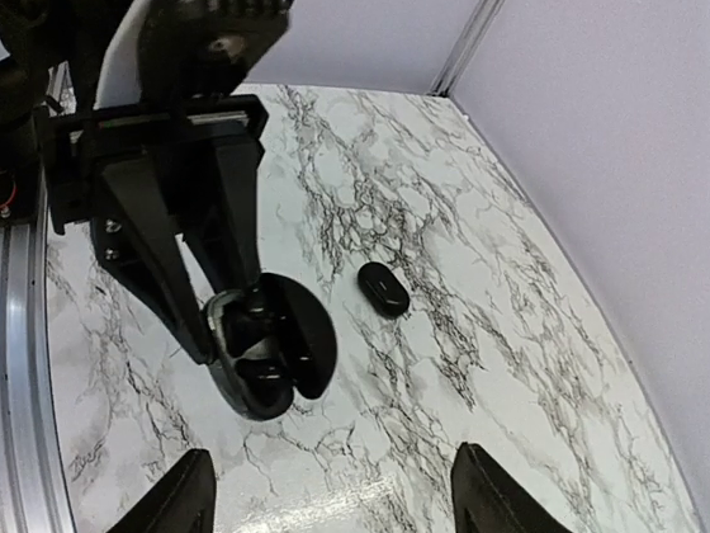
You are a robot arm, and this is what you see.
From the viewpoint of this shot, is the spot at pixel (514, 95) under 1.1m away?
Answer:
yes
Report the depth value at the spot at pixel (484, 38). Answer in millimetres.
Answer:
approx. 758mm
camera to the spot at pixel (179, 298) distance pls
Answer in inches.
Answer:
approx. 5.6in
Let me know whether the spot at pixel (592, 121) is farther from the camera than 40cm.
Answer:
yes
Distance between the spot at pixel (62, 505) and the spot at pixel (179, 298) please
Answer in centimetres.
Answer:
approx. 25.7cm
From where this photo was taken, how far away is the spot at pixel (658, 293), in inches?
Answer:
approx. 21.4in
